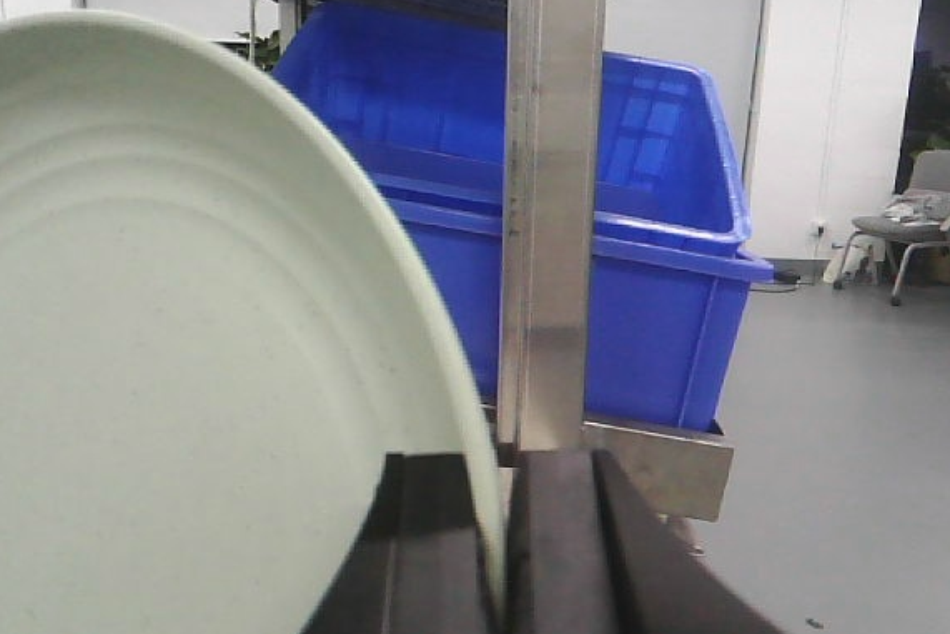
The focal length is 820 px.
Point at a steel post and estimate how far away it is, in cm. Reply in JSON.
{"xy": [549, 163], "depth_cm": 59.2}
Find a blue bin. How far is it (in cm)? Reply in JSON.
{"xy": [633, 232], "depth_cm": 67.1}
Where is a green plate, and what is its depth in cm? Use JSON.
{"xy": [185, 415], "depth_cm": 15.7}
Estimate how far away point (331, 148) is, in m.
0.13
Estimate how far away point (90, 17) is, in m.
0.14
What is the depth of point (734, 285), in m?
0.70
